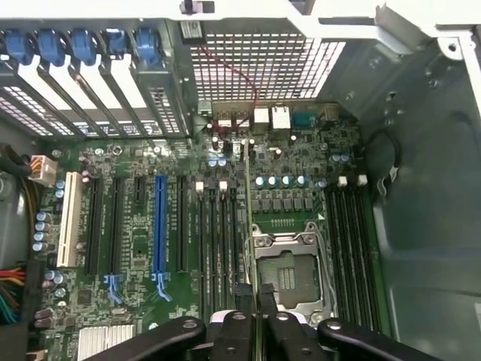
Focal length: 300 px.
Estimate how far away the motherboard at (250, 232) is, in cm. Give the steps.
True size ≈ 31.5 cm
Endpoints: (35, 254), (371, 220)
Size in pixels = √((371 - 35)² + (254 - 220)²) = 338 px
Depth = focal length · true size / size in pixels = 300 · 31.5 / 338 = 28.0 cm
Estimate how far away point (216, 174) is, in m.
0.293
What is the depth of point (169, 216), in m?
0.280
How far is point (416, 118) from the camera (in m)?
0.220
